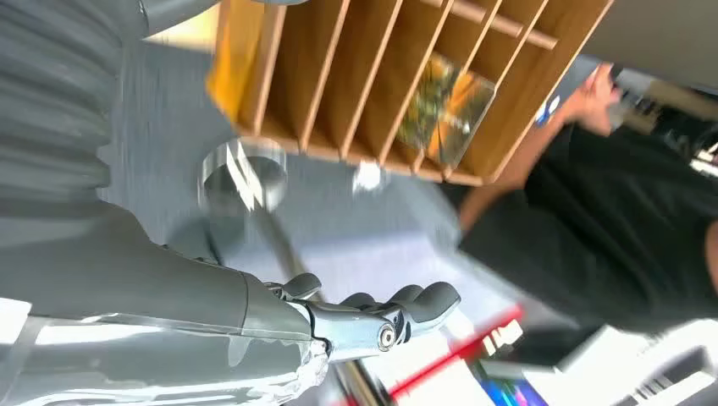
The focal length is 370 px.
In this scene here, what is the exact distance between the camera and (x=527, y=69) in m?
0.218
